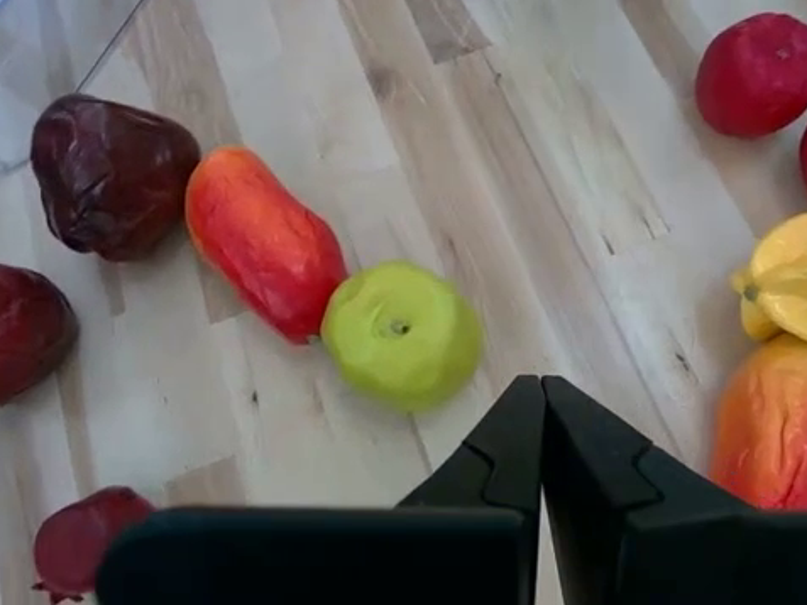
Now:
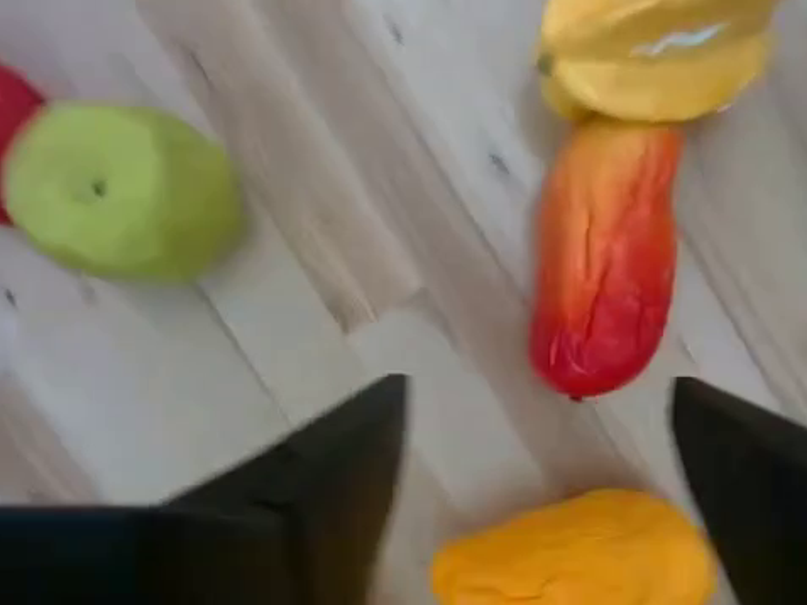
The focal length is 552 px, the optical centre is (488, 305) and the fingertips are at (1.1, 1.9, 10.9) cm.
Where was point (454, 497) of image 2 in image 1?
out of view
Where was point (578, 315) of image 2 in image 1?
[771, 499]
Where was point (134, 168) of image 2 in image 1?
[434, 319]
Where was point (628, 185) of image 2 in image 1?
out of view
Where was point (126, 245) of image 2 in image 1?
[411, 376]
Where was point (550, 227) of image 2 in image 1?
[741, 421]
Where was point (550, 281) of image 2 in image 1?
[740, 466]
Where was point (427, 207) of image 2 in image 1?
[617, 385]
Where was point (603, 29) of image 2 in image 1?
out of view
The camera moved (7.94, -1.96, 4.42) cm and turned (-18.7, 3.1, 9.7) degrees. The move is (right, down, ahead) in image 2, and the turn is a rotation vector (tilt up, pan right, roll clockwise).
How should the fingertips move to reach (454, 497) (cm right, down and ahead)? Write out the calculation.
Same point in image 1: out of view, so can't triangulate
Depth by eye: about 25.7 cm
Right of the camera = (x - centre x) * depth / focal length = (454 - 488) * 25.7 / 552 = -1.6 cm
Down from the camera = (y - centre y) * depth / focal length = (497 - 305) * 25.7 / 552 = 8.9 cm
From the fingertips = (right, down, depth) - fingertips = (-1.6, 8.9, 25.7) - (1.1, 1.9, 10.9) = (-2.7, 7.0, 14.8) cm
If I closed now, would that point be between the fingertips? no
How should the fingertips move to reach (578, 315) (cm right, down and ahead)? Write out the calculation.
Same point in image 1: (771, 499)
Lens distortion: small
Without the rotation = (771, 499) rotated by (18.7, -3.1, -9.7) degrees = (735, 266)
Parallax in x = 735 - 578 = 157 px
Pixels from centre = 735 - 488 = 247 px
Depth = (focal length * move right - pixels from centre * move ahead) / parallax = (552 * 7.94 - 247 * 4.42) / 157 = (4382.88 - 1091.74) / 157 = 3291.14 / 157 = 21.0 cm
Right of the camera = (x - centre x) * depth / focal length = (578 - 488) * 21.0 / 552 = 3.4 cm
Down from the camera = (y - centre y) * depth / focal length = (315 - 305) * 21.0 / 552 = 0.4 cm
From the fingertips = (right, down, depth) - fingertips = (3.4, 0.4, 21.0) - (1.1, 1.9, 10.9) = (2.3, -1.5, 10.1) cm
If I closed now, would that point be between the fingertips? no
